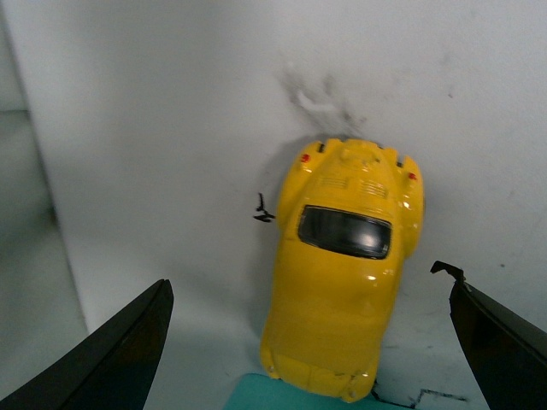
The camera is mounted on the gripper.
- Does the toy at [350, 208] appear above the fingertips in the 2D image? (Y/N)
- Y.
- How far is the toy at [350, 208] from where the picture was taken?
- 9 centimeters or so.
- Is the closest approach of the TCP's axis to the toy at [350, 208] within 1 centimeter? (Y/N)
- N.
